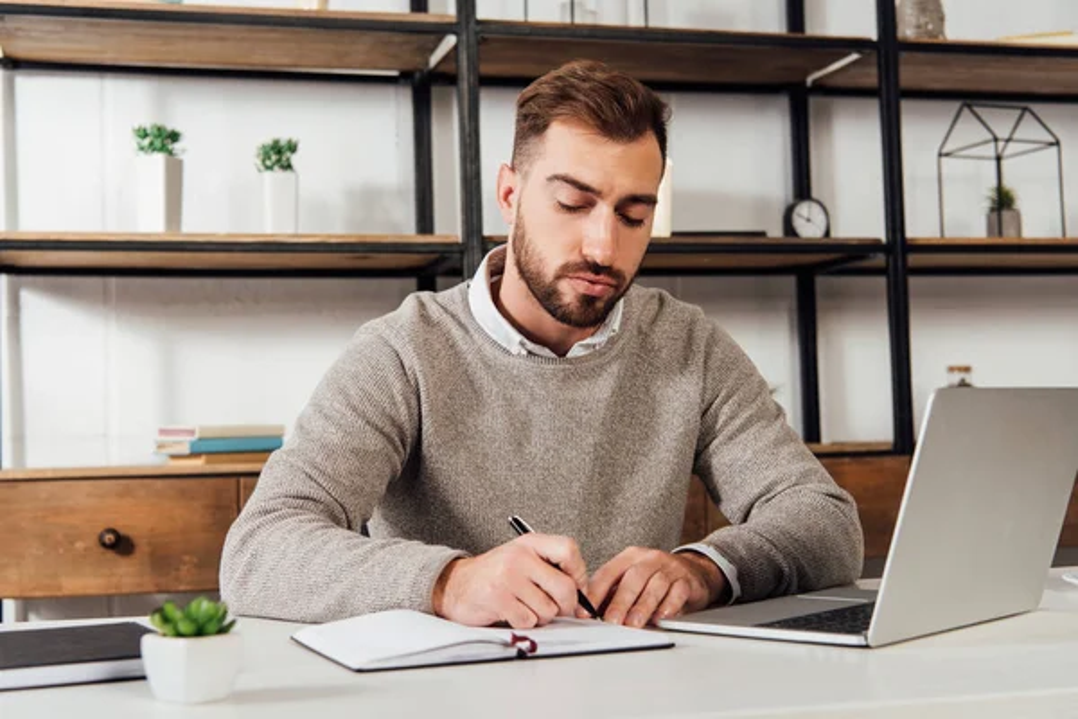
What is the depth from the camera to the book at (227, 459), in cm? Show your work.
Edges: (167, 461), (268, 457)
Real size parallel to the image plane ~ 19.4 cm
Size in the image = sqrt((268 - 167)**2 + (461 - 457)**2) = 101 px
Focal length ~ 1320 px
Depth = focal length * real size / size in the image = 1320 * 19.4 / 101 = 253.5 cm
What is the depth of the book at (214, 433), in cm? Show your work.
Edges: (157, 433), (286, 429)
Real size parallel to the image plane ~ 24.8 cm
Size in the image = sqrt((286 - 157)**2 + (433 - 429)**2) = 129 px
Depth = focal length * real size / size in the image = 1320 * 24.8 / 129 = 253.8 cm
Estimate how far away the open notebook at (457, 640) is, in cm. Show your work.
Edges: (328, 660), (666, 633)
Real size parallel to the image plane ~ 27.0 cm
Size in the image = sqrt((666 - 328)**2 + (660 - 633)**2) = 339 px
Depth = focal length * real size / size in the image = 1320 * 27.0 / 339 = 105.1 cm
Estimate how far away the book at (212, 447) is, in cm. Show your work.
Edges: (157, 447), (282, 443)
Real size parallel to the image plane ~ 24.1 cm
Size in the image = sqrt((282 - 157)**2 + (447 - 443)**2) = 125 px
Depth = focal length * real size / size in the image = 1320 * 24.1 / 125 = 254.5 cm
